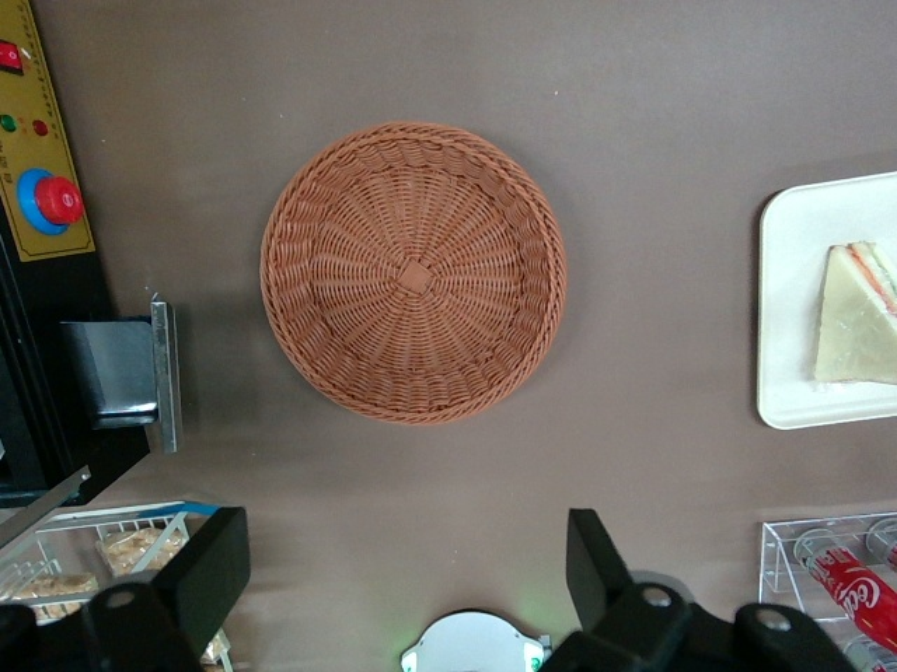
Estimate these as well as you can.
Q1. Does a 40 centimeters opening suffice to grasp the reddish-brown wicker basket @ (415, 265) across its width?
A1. Yep.

